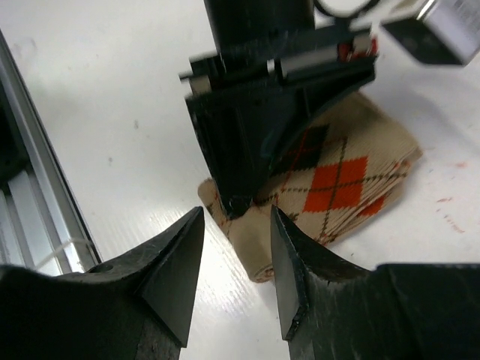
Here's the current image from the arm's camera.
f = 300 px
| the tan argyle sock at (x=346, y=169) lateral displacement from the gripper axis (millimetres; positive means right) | +70 |
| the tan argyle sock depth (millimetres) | 192 |
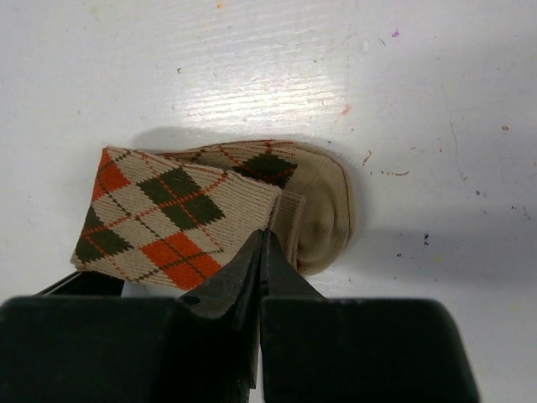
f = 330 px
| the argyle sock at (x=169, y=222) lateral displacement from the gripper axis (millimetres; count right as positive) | -57 |
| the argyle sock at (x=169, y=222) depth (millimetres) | 193 |
